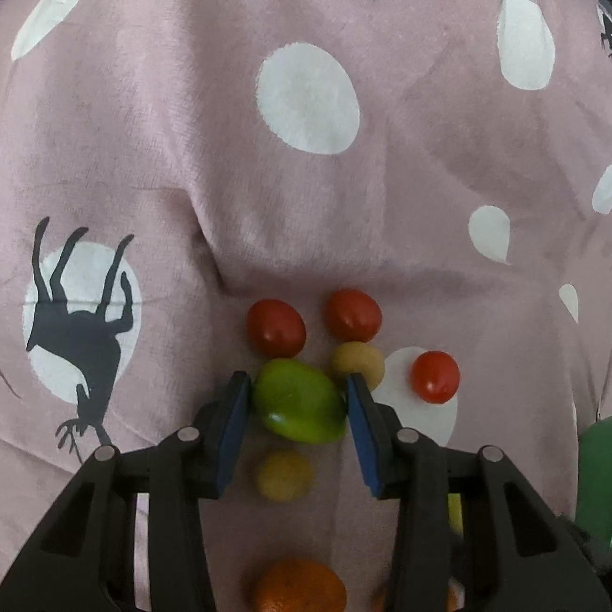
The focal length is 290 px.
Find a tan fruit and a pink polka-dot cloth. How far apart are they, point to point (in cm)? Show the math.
Tan fruit: at (359, 362), depth ≈ 12.7 cm
Pink polka-dot cloth: at (254, 165), depth ≈ 11.6 cm
Difference in the image plane ≈ 9.9 cm
Depth difference = 12.7 - 11.6 = 1.1 cm
Total distance = √(difference in the image plane² + depth difference²) = √(9.9² + 1.1²) = 10.0 cm
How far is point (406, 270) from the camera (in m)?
0.151
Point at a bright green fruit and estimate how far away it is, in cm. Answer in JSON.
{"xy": [299, 400], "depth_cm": 10.9}
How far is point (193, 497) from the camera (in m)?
0.062
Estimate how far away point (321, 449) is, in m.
0.129
